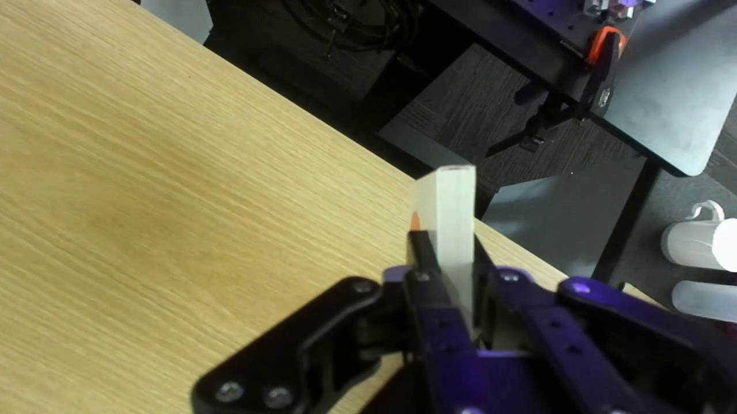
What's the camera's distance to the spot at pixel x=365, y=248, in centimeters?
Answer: I'd say 33.8 cm.
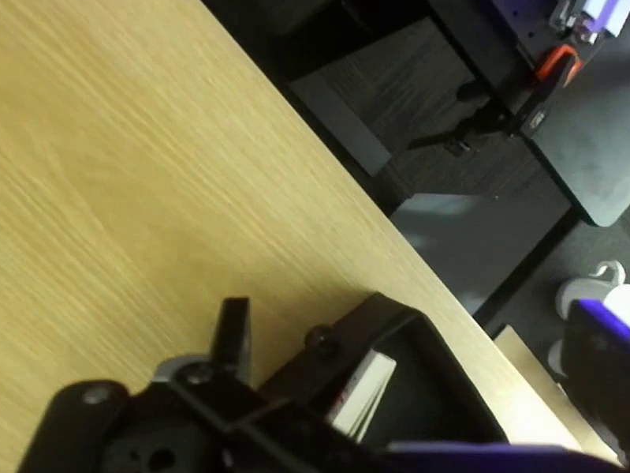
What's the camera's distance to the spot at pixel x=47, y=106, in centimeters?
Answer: I'd say 38.5 cm.
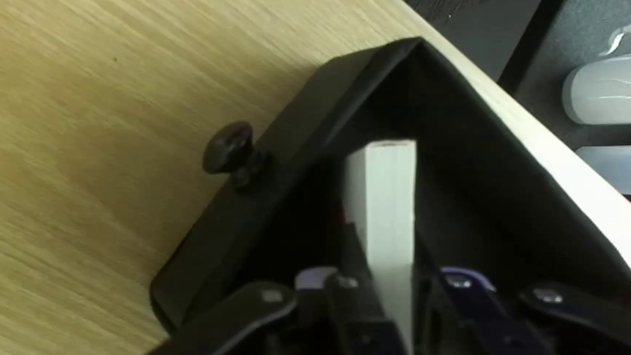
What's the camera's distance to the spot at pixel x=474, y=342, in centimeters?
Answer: I'd say 10.2 cm.
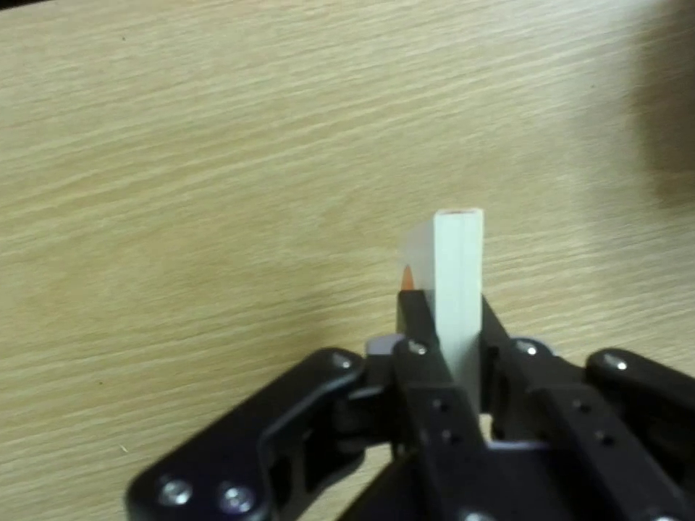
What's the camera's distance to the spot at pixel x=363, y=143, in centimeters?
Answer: I'd say 27.3 cm.
